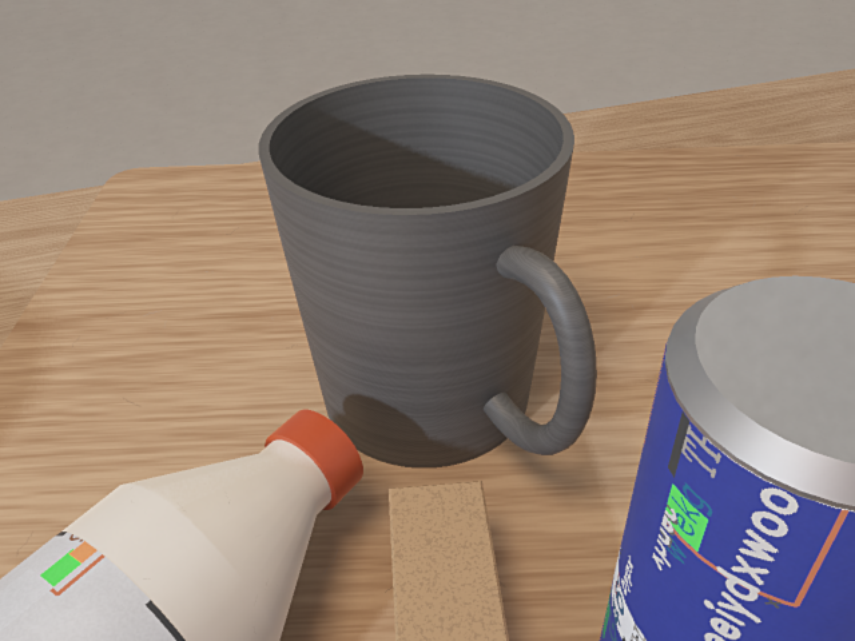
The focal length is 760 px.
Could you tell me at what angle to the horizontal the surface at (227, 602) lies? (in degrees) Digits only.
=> 54
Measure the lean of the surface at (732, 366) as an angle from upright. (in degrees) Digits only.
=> 90
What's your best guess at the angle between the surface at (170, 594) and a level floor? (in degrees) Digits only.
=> 33
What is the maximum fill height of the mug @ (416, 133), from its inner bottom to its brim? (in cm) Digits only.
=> 10.5
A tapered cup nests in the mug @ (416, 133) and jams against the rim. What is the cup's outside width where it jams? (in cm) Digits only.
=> 9.2
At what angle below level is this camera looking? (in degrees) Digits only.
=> 39
